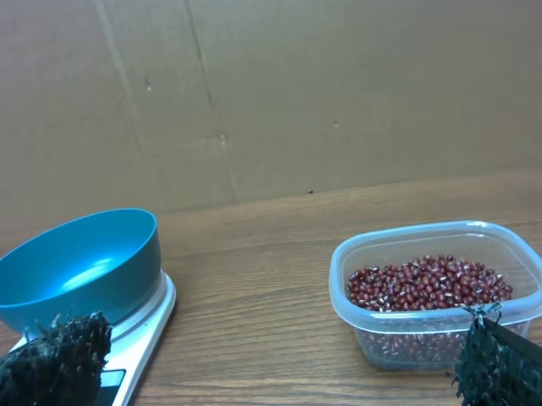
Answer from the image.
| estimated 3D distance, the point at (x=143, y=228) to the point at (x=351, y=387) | 27.1cm. |
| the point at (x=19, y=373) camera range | 6.8cm. |
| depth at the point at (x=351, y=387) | 28.5cm. |
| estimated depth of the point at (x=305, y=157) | 61.1cm. |
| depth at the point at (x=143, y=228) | 41.8cm. |
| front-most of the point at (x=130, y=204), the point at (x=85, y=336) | The point at (x=85, y=336). |
